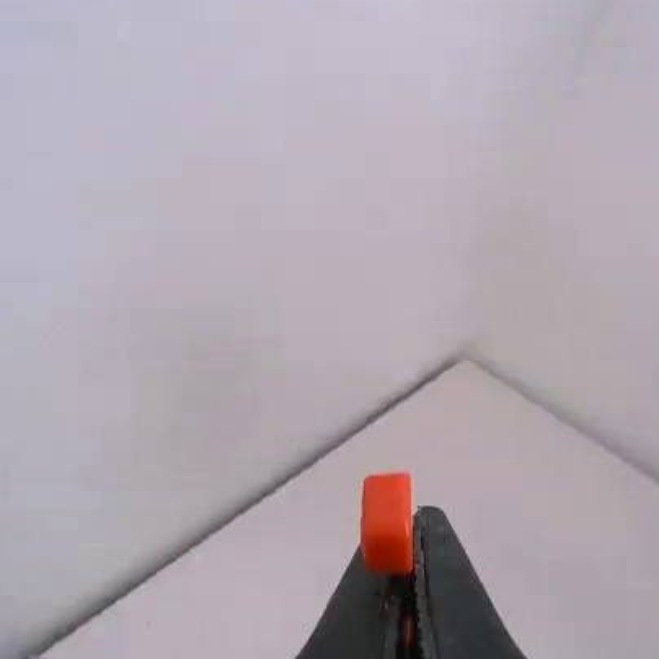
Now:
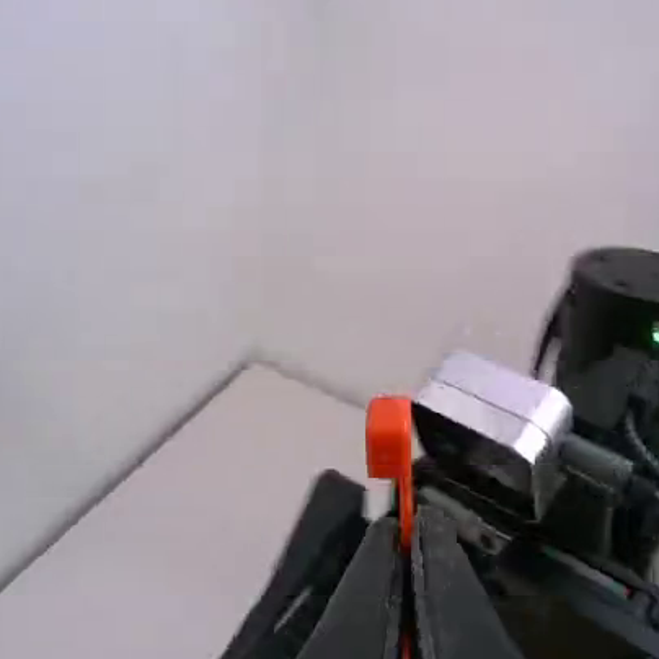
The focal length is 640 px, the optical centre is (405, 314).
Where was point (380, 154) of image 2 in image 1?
[628, 166]
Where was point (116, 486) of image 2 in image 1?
[335, 448]
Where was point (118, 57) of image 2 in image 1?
[411, 55]
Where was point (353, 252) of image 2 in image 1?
[582, 262]
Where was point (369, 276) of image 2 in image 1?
[595, 289]
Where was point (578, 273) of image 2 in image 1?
moved
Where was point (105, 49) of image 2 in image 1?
[402, 47]
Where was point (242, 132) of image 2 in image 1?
[496, 134]
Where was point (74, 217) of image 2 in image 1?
[350, 197]
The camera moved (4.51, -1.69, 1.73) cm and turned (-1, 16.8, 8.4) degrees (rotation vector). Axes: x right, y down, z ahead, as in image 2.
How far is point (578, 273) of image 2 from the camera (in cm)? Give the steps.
Match in image 1: it moved, so can't triangulate
Estimated depth ≈ 25.5 cm
